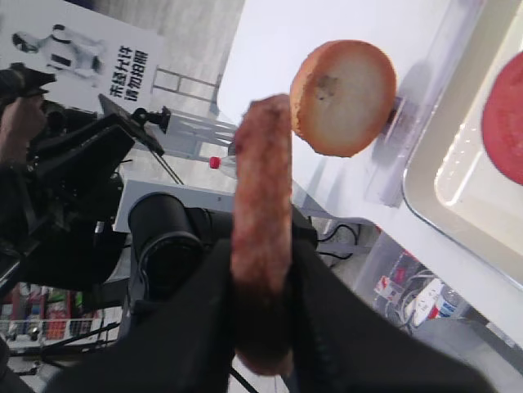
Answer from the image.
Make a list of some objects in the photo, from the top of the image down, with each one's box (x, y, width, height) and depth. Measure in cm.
1. beige tray: [404, 0, 119, 287], 29.2 cm
2. white sign: [0, 0, 163, 112], 274.6 cm
3. round bread bun: [290, 40, 106, 117], 31.5 cm
4. red round slice: [481, 52, 42, 133], 22.7 cm
5. clear plastic container: [353, 233, 69, 76], 98.1 cm
6. clear plastic bin: [353, 233, 116, 95], 96.7 cm

